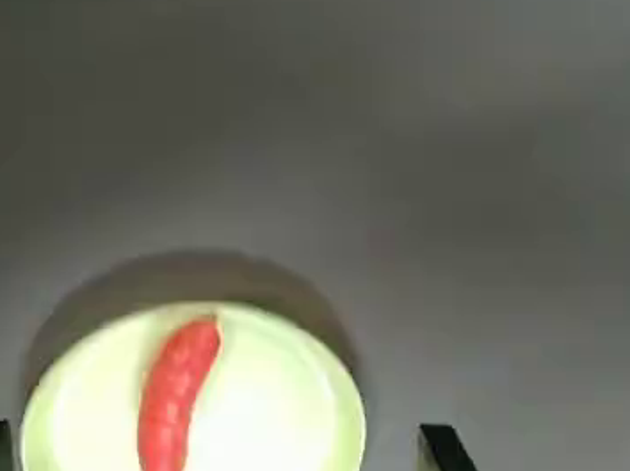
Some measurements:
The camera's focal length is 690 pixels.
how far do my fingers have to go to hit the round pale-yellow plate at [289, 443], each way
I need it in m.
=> 0.024 meters to the right; 0.119 meters down; 0.240 meters forward.
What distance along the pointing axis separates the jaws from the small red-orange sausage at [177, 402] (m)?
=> ~0.206 meters.
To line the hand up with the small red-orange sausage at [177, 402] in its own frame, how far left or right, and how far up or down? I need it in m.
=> 0.038 meters to the left; 0.079 meters down.
